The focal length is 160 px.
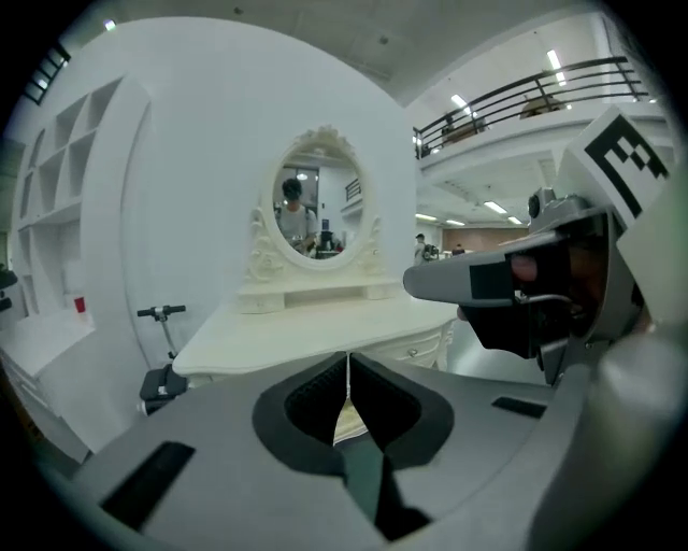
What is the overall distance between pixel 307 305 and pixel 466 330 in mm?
2439

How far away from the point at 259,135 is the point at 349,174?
1.602 feet

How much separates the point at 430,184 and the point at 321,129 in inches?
128.03

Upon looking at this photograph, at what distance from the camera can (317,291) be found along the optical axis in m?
0.708

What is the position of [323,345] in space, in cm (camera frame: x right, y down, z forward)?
(-6.3, 20.0, 41.7)

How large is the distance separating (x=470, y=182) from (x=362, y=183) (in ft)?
12.600

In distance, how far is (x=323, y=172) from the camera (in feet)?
2.388

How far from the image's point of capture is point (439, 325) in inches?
21.19

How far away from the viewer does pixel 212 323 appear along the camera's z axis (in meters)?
0.470

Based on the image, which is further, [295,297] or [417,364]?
[295,297]

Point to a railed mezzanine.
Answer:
(538, 93)

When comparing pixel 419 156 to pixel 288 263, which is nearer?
pixel 288 263

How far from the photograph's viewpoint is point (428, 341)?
53.8 cm

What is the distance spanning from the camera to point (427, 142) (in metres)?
2.745

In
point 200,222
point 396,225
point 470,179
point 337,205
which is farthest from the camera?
point 470,179

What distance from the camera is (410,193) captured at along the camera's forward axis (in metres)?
0.965

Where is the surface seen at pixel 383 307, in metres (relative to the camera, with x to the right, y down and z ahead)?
(0.163, 0.152, 0.696)

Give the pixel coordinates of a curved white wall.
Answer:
[204, 161]

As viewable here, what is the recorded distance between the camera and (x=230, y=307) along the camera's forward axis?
60.4 cm
